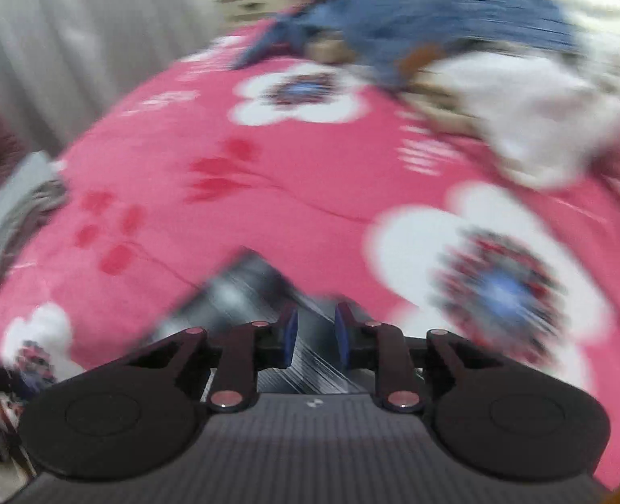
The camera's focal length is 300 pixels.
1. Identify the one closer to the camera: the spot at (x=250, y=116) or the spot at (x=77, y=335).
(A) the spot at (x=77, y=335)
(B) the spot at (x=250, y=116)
A
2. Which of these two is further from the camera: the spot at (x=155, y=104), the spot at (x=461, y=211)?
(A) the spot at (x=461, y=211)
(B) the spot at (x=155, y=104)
B
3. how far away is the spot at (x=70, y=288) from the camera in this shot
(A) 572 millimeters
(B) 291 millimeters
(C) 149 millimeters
B
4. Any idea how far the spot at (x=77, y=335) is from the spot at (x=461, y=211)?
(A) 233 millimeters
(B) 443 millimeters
B
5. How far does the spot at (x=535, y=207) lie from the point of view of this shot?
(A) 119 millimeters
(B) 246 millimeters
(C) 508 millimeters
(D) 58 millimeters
B
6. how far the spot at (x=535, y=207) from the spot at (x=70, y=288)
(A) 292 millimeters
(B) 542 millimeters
B
